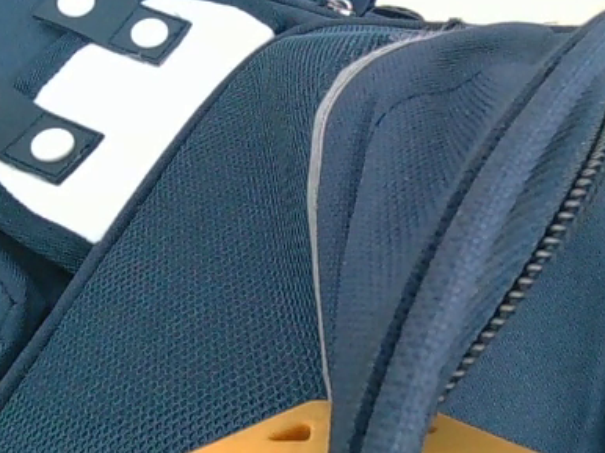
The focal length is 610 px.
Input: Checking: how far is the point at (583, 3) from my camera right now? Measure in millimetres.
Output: The depth is 428 mm.
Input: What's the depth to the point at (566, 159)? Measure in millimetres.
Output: The camera is 67 mm from the point at (566, 159).
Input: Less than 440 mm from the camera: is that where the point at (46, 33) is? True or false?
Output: true
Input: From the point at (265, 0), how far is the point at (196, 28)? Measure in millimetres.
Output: 35 mm
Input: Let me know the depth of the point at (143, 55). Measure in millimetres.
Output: The depth is 233 mm.
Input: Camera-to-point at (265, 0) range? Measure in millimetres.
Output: That's 258 mm.
